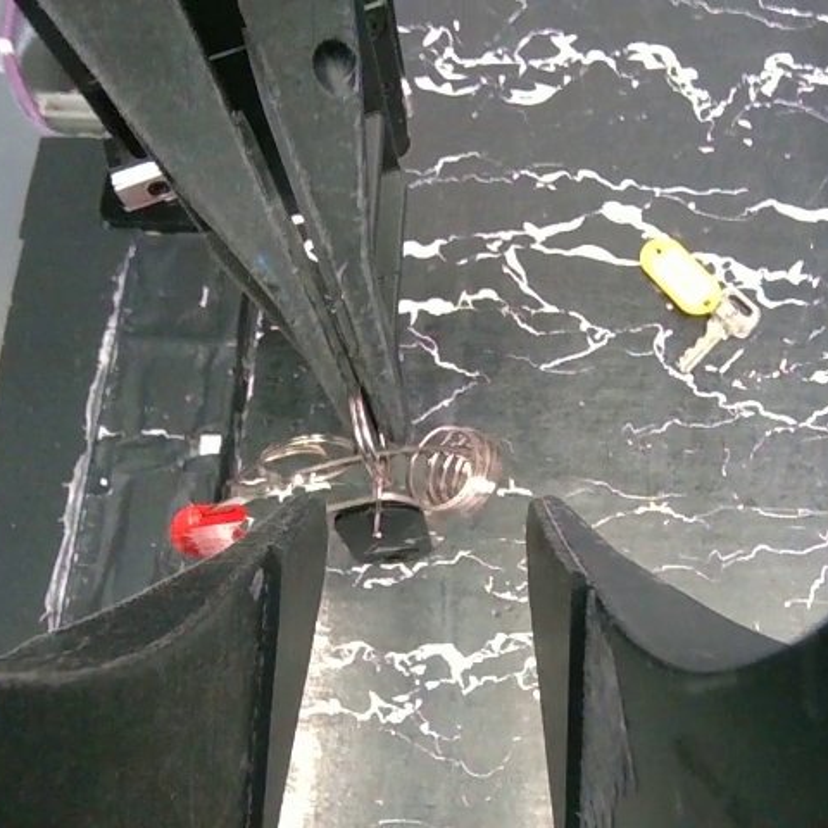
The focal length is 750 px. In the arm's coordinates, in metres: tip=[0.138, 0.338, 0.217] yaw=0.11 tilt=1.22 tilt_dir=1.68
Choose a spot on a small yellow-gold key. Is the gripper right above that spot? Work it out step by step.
Small yellow-gold key: pixel (690, 285)
Where the gripper would land: (442, 609)
Offset right in the image ≈ 0.126 m
Offset up in the image ≈ 0.155 m
Image right, in the arm's axes = (cos(yaw), sin(yaw)) = (cos(0.11), sin(0.11)) = (0.994, 0.110)
Image up, in the arm's axes = (-sin(yaw), cos(yaw)) = (-0.110, 0.994)
Move = offset right · image right + offset up · image up = 0.126 · (0.994, 0.110) + 0.155 · (-0.110, 0.994) = (0.108, 0.168) m
Target = tip + move = (0.138, 0.338) + (0.108, 0.168) = (0.246, 0.506) m
Length of the move = √(0.108² + 0.168²) = 0.200 m
Lined up (within 0.02 m)? 0.200 ≥ 0.02, so no
